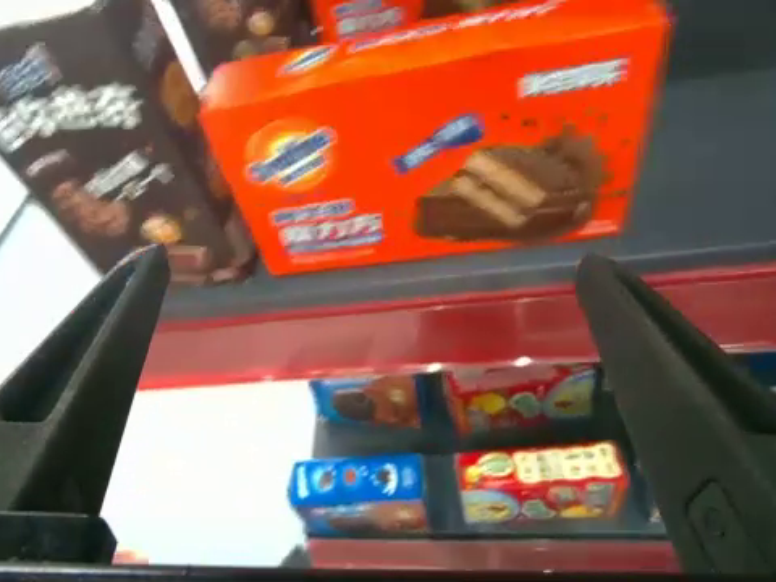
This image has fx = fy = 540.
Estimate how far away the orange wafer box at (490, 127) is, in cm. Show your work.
True size ≈ 16.5 cm
Endpoints: (219, 160), (650, 109)
Size in pixels = sqrt((650 - 219)^2 + (160 - 109)^2) = 434 px
Depth = focal length * true size / size in pixels = 540 * 16.5 / 434 = 20.5 cm
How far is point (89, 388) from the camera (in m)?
0.087
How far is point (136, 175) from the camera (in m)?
0.233
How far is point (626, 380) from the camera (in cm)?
10.3
